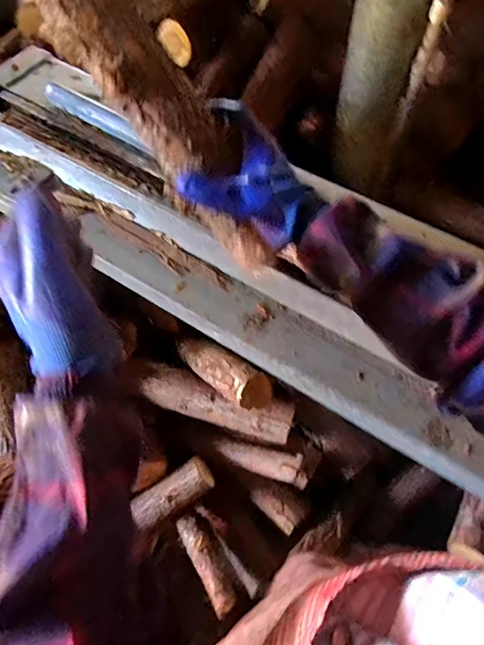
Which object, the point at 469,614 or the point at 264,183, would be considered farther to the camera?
the point at 264,183

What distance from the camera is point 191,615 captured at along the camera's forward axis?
1096mm

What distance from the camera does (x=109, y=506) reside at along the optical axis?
1108mm

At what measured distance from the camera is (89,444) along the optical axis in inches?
44.01

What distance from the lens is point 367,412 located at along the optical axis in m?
0.566

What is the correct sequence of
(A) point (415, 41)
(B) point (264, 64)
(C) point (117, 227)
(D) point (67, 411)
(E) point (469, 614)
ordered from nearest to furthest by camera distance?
(E) point (469, 614)
(D) point (67, 411)
(C) point (117, 227)
(A) point (415, 41)
(B) point (264, 64)

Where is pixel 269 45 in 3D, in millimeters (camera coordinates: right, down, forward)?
(83, -826, 1306)

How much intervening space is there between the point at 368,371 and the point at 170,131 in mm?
389

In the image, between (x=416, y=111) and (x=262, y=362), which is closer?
(x=262, y=362)

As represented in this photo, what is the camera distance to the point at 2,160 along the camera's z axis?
2.582 feet

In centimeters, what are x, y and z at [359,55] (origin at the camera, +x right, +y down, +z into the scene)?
(29.0, -66.1, 108.3)

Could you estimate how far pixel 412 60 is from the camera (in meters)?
1.066

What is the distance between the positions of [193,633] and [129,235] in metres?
0.981

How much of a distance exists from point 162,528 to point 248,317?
79.4cm

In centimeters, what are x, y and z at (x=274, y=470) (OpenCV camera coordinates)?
(8.2, 37.8, 111.3)

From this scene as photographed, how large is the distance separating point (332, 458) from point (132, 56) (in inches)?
42.17

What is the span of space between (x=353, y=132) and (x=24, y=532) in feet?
4.335

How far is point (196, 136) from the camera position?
39.3cm

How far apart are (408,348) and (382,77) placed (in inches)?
38.61

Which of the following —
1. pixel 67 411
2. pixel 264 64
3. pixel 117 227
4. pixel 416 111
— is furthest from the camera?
pixel 264 64

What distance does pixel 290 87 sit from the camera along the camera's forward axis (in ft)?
4.493

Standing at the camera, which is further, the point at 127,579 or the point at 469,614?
the point at 127,579

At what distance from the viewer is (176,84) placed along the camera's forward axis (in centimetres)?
38.1
